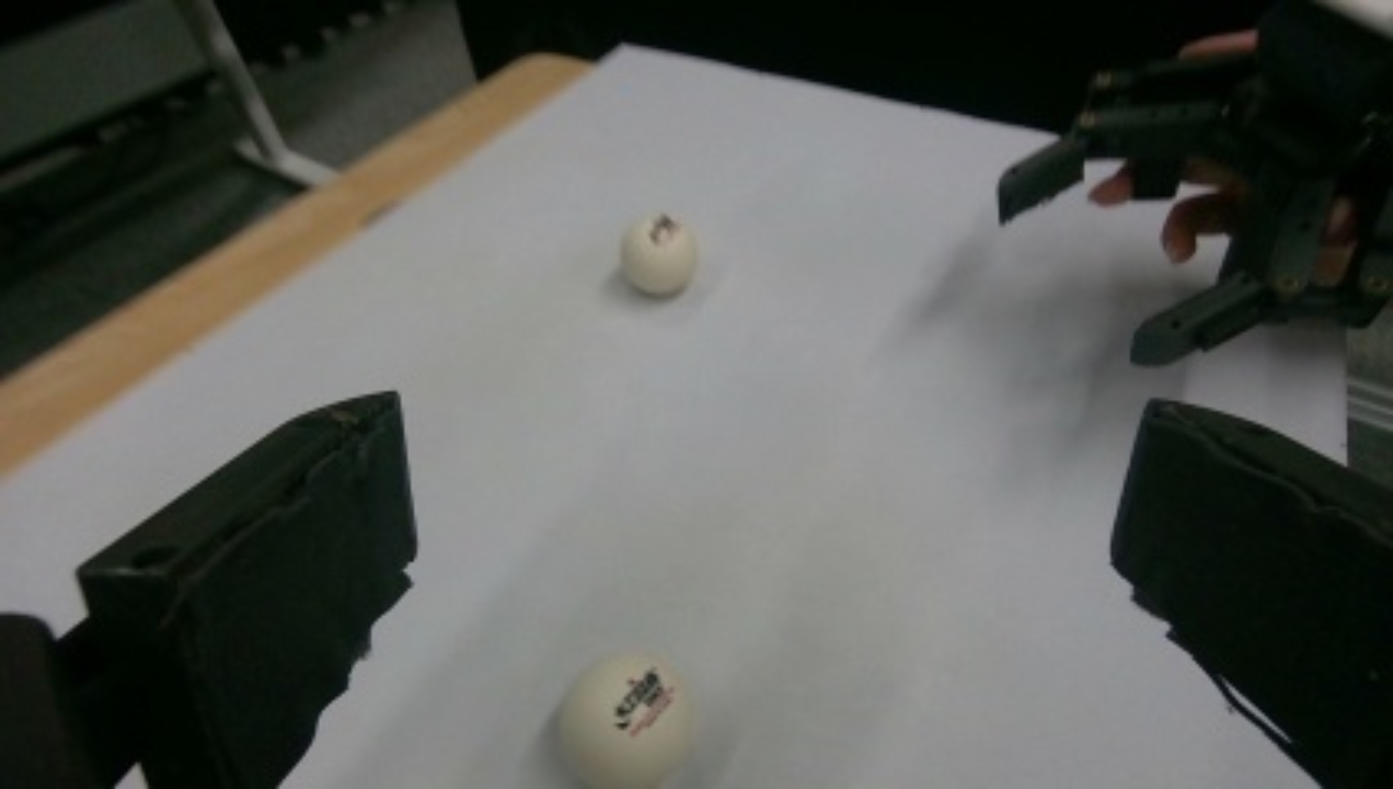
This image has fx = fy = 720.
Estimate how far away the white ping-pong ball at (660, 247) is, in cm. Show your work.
Physical span ≈ 3.9 cm
Opposite edges: (660, 215), (660, 294)
Span in the image = 294 − 215 = 79 px
Depth = focal length × physical span ÷ span in the image = 720 × 3.9 ÷ 79 = 35.5 cm
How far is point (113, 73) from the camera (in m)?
1.347
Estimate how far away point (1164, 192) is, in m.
0.307
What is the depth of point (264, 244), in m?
0.454
